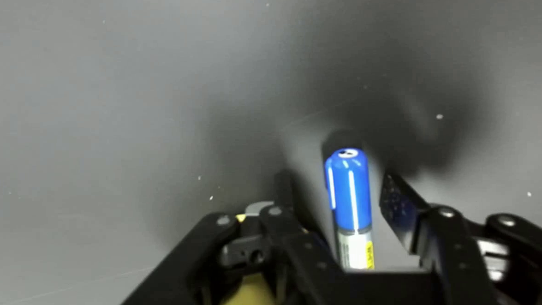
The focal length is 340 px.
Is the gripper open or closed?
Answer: Open
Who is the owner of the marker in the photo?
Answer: The photo does not show who owns the marker.
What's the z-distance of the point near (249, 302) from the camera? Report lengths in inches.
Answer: 5 in
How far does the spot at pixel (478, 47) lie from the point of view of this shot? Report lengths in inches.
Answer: 6 in
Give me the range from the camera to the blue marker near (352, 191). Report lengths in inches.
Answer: 6 in
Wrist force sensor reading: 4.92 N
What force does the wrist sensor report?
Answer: The wrist sensor reports a force of 4.92 N.
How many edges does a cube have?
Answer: A cube has twelve edges.
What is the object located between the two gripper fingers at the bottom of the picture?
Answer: A blue-capped marker
